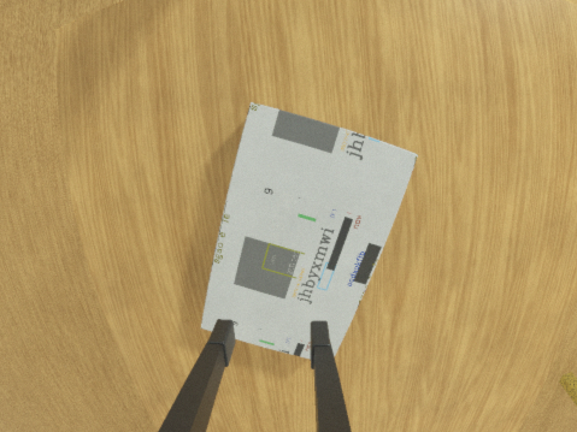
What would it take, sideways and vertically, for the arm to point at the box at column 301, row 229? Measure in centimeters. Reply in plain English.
1.6 cm to the right and 3.1 cm up, then it's aligned.
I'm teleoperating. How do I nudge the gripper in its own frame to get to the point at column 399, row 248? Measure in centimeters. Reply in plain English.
11.0 cm to the right, 0.2 cm up and 13.4 cm forward, gripper frame.
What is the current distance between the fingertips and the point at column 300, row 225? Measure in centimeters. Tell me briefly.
10.4 cm in a straight line.
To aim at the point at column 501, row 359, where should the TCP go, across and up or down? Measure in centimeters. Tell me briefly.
That's 28.3 cm to the right and 15.6 cm down.
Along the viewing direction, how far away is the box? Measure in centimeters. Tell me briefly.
25.3 cm.
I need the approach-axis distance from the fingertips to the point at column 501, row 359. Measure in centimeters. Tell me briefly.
Around 13.4 cm to go.
